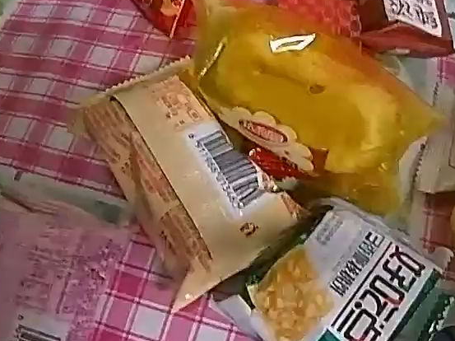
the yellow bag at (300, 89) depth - 0.18 m
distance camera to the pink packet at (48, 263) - 0.18 m
